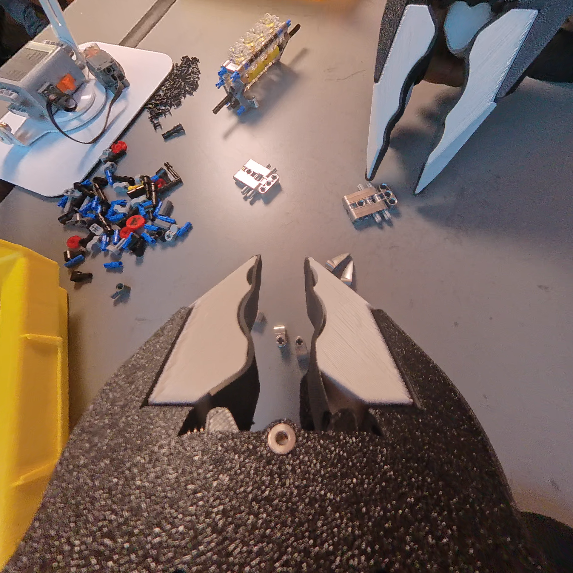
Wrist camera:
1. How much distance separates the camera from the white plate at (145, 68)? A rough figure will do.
About 30 centimetres.
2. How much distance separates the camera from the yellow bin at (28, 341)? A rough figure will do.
About 15 centimetres.
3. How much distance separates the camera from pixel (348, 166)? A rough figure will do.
About 22 centimetres.
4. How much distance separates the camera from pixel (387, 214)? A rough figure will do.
About 20 centimetres.
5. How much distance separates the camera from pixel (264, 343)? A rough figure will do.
About 18 centimetres.
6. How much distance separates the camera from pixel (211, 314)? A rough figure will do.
About 9 centimetres.
